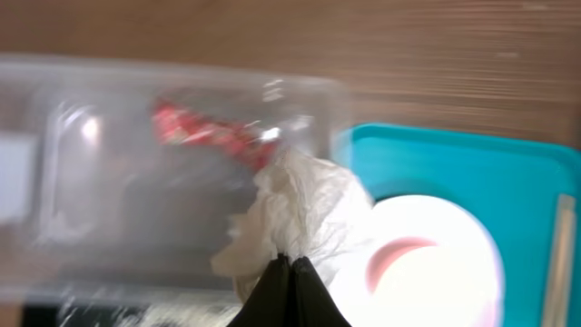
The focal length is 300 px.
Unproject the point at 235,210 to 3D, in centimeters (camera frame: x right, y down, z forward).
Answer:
(-6.2, 5.1, 32.9)

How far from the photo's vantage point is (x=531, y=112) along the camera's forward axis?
1.147ft

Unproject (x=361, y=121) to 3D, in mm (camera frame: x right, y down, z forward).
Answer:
(82, -50, 343)

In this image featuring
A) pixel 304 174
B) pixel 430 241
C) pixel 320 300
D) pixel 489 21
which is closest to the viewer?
pixel 320 300

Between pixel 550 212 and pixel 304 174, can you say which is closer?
pixel 304 174

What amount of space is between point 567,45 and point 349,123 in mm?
284

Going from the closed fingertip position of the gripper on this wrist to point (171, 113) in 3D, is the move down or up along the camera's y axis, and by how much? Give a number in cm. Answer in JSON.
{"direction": "up", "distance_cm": 8.7}

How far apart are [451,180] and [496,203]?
60 mm

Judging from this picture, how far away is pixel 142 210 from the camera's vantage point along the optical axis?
328mm

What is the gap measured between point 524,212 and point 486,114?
12.2 centimetres

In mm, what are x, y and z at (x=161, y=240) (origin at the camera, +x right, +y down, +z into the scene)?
(-144, 84, 325)

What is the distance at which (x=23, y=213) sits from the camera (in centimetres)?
31.2

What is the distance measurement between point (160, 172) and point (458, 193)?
343 mm

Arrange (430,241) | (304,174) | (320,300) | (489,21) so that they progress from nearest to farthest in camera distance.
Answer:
(320,300)
(304,174)
(430,241)
(489,21)

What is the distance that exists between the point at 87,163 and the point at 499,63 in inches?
19.44

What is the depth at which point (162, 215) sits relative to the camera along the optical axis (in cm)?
32.8

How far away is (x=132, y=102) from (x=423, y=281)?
385 millimetres

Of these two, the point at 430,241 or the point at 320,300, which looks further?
the point at 430,241

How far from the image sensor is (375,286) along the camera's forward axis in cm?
32.5

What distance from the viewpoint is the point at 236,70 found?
0.34 m

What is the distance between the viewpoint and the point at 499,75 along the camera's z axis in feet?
1.15

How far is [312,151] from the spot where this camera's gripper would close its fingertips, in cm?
24.6

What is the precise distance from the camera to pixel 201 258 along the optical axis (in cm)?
32.3

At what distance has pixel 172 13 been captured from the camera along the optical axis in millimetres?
342

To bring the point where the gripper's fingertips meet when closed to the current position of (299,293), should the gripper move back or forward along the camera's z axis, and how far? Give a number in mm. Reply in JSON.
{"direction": "back", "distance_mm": 28}

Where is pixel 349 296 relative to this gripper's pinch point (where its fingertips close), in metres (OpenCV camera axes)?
(0.065, 0.111, 0.227)
